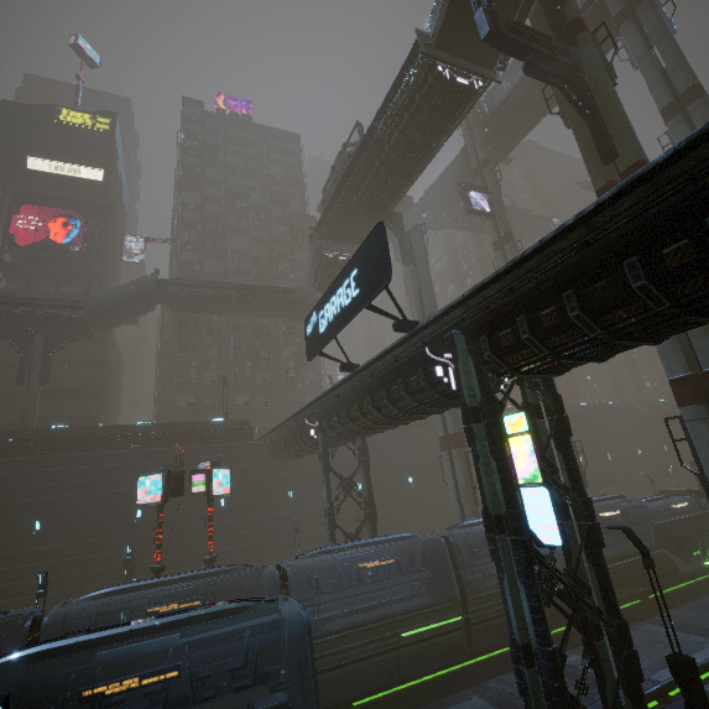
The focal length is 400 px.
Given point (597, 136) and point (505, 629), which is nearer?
point (597, 136)

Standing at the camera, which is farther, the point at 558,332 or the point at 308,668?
the point at 308,668

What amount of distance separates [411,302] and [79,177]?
43.0 metres

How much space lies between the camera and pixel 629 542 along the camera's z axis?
80.9 ft

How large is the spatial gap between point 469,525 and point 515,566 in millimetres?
11893

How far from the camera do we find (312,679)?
9778mm

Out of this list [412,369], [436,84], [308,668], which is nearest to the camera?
[308,668]

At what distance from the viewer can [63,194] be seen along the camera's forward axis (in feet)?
151

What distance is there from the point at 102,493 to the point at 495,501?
2922cm

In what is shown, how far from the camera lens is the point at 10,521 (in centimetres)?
2658

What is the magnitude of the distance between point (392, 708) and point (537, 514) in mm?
13001

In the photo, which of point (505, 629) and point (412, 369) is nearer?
point (412, 369)

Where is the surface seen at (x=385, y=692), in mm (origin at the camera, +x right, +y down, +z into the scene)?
(1311, 14547, 17615)

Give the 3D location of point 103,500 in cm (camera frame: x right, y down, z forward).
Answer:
(-1837, 1064, 2886)

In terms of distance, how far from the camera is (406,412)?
15.8 meters

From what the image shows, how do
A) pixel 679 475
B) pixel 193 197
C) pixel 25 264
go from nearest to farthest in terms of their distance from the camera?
pixel 25 264 < pixel 193 197 < pixel 679 475

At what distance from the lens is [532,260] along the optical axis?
29.3ft

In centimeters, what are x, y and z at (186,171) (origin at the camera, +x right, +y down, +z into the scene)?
(-2241, -2438, 5133)

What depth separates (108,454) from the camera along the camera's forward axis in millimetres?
29840

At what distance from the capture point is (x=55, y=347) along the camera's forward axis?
111 ft

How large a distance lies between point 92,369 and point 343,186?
31.7m

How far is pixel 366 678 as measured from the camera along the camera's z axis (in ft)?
53.7

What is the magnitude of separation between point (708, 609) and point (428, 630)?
17.6 meters
